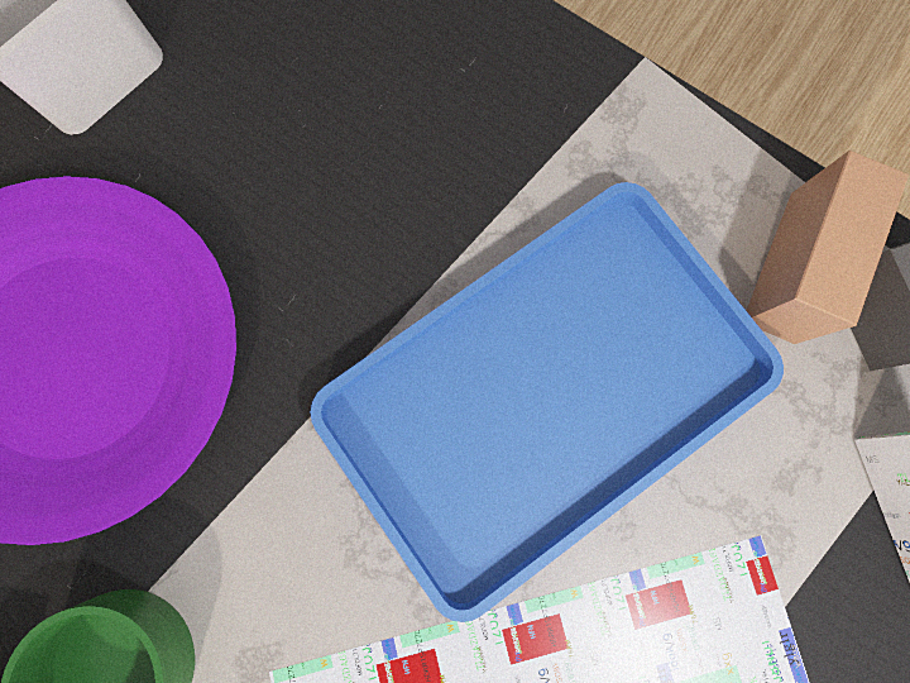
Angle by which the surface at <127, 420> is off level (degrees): 0°
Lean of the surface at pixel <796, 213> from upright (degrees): 0°
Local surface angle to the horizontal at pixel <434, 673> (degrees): 0°
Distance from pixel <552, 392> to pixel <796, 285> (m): 0.145 m
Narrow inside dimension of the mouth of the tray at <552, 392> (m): 0.142 m
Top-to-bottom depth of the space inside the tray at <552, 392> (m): 0.015 m
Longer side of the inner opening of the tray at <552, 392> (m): 0.234 m
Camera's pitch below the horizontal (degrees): 80°
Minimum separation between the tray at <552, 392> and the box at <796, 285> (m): 0.005 m
